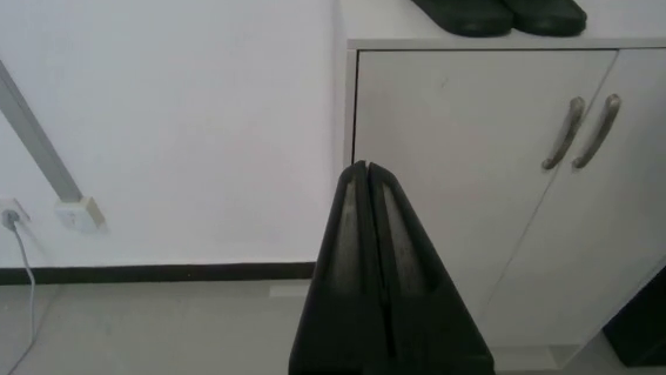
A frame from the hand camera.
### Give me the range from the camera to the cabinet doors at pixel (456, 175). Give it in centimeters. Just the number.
39.0

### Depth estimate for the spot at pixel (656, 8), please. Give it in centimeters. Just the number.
35.8

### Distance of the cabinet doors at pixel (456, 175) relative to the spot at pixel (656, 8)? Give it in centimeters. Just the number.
23.8

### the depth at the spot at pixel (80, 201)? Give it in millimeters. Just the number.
686

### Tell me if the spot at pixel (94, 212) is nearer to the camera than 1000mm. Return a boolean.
true

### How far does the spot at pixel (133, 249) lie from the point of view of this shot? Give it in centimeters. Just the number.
78.8

